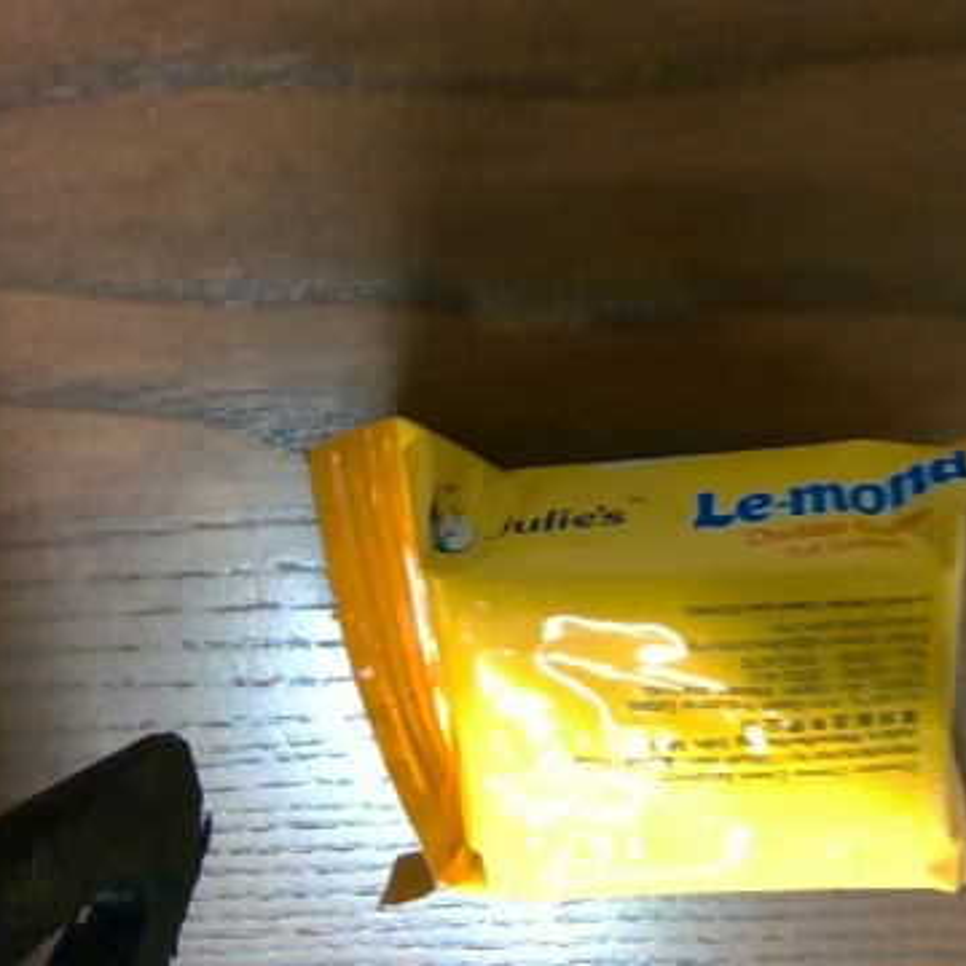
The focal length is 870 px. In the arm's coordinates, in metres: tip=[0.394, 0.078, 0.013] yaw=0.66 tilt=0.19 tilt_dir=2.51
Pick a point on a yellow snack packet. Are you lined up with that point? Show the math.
Yellow snack packet: at (650, 631)
Spot straight below the gripper: (602, 795)
Error right in the image ~ 0.005 m
Error up in the image ~ 0.020 m
Image right, in the arm's axes = (cos(yaw), sin(yaw)) = (cos(0.66), sin(0.66)) = (0.790, 0.613)
Image up, in the arm's axes = (-sin(yaw), cos(yaw)) = (-0.613, 0.790)
Move = error right * image right + error up * image up = 0.005 * (0.790, 0.613) + 0.020 * (-0.613, 0.790) = (-0.008, 0.019) m
Target = tip + move = (0.394, 0.078) + (-0.008, 0.019) = (0.386, 0.097) m
Length of the move = sqrt((-0.008)**2 + 0.019**2) = 0.021 m
Lined up (within 0.02 m)? 0.021 >= 0.02, so no
